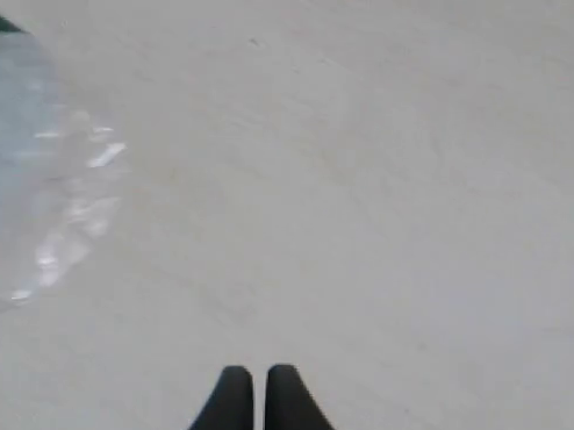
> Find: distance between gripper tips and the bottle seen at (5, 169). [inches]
9.7
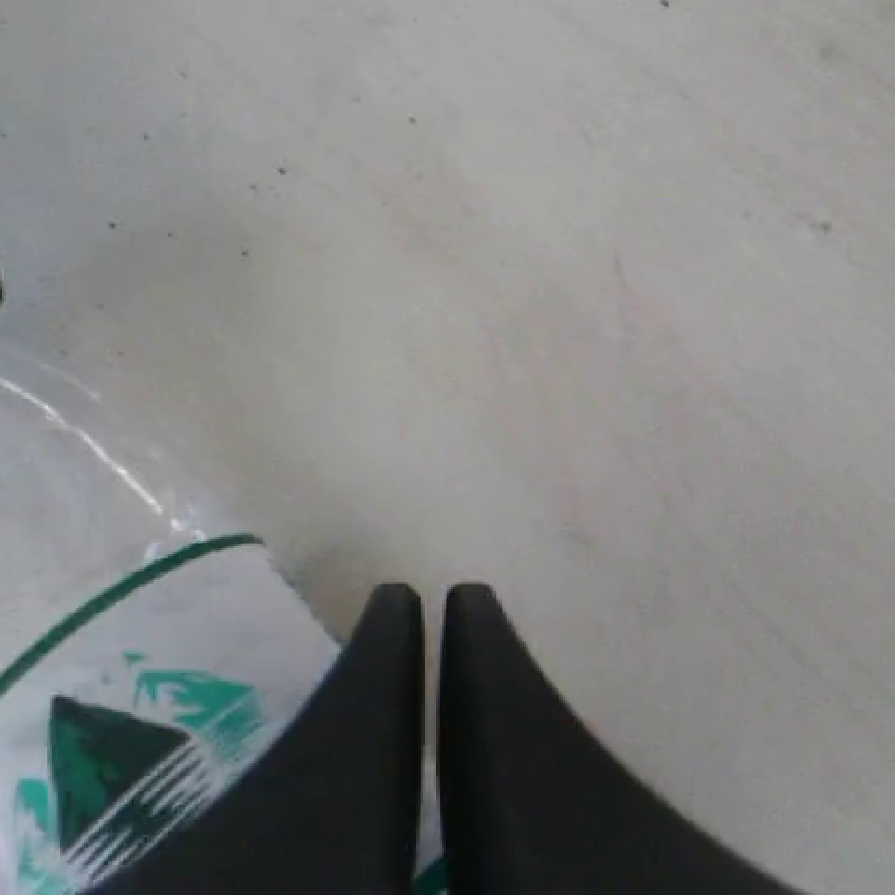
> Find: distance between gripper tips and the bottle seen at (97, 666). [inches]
1.7
